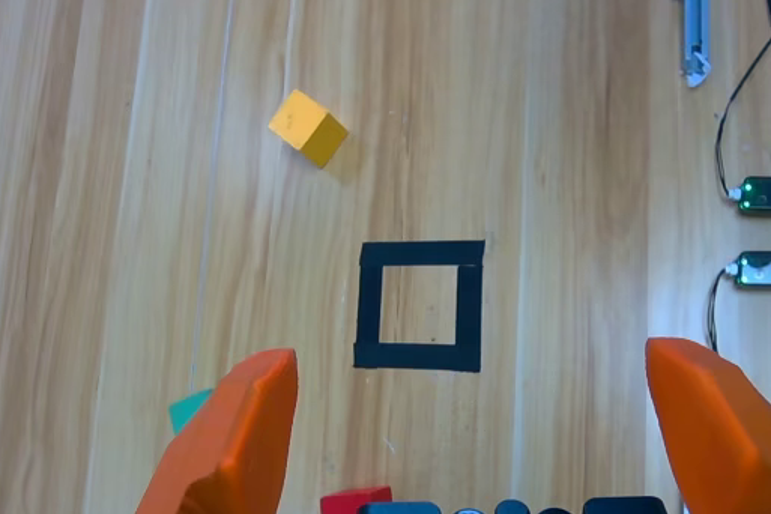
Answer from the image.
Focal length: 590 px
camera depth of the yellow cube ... 468 mm.
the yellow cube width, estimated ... 38 mm.
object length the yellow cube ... 54 mm.
